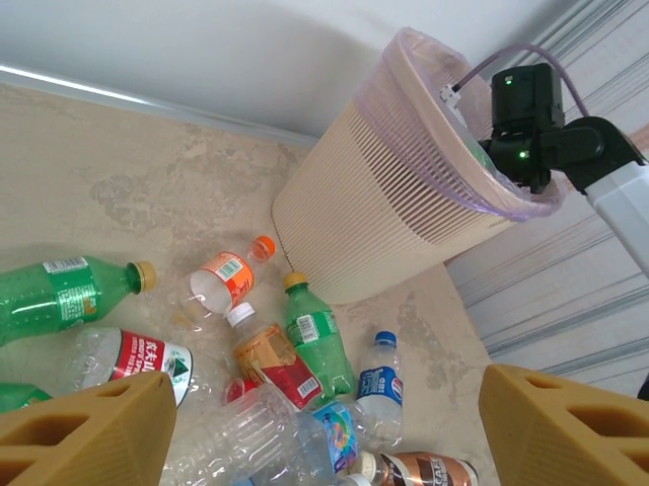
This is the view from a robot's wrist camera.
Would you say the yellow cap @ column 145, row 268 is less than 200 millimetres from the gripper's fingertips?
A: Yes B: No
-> B: No
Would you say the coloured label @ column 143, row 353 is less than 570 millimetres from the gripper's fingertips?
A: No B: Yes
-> B: Yes
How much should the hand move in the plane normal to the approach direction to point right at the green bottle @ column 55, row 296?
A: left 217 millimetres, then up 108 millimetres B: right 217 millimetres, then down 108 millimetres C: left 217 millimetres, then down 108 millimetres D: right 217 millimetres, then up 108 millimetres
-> C: left 217 millimetres, then down 108 millimetres
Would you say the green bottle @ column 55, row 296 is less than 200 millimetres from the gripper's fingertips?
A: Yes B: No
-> B: No
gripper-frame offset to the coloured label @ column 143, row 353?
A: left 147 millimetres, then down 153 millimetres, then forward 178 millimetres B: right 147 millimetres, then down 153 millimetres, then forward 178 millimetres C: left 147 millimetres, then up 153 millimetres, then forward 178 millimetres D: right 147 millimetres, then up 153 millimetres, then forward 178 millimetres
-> A: left 147 millimetres, then down 153 millimetres, then forward 178 millimetres
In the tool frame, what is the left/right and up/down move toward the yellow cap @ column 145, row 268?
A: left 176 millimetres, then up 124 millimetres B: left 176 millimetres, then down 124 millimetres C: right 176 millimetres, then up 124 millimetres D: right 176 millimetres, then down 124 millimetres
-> B: left 176 millimetres, then down 124 millimetres
